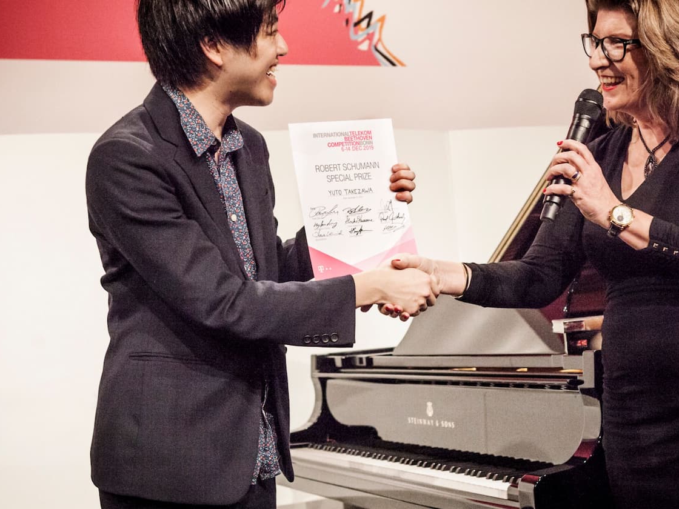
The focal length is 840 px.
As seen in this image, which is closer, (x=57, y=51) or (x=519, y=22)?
(x=57, y=51)

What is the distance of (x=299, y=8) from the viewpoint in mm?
3944

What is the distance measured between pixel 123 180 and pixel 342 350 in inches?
90.3

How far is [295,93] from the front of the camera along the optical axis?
4.00m

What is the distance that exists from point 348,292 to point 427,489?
1.06 meters

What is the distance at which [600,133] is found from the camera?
238 cm

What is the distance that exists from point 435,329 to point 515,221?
1.64 feet

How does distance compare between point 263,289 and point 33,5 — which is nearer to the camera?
point 263,289

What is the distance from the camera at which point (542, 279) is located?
200 cm

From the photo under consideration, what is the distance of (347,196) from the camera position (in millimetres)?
1714

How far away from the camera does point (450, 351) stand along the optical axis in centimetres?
271

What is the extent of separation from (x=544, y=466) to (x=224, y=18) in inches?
58.0

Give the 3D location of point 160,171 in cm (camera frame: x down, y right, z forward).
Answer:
(-14, -30, 145)

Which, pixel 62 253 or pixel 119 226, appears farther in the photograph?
pixel 62 253

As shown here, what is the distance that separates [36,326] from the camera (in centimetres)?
368

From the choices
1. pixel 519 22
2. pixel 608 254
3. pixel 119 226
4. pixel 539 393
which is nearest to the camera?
pixel 119 226

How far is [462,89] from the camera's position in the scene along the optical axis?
4348 millimetres

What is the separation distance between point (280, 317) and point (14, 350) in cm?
254

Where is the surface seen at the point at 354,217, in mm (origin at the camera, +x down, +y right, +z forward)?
(-75, 31, 1720)

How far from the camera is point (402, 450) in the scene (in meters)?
2.74

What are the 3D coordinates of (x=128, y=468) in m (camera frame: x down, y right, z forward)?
(0.36, -0.35, 1.42)

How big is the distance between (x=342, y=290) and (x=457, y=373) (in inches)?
43.2

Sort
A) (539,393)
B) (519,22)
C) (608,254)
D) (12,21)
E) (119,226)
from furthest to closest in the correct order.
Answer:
(519,22) > (12,21) > (539,393) > (608,254) > (119,226)
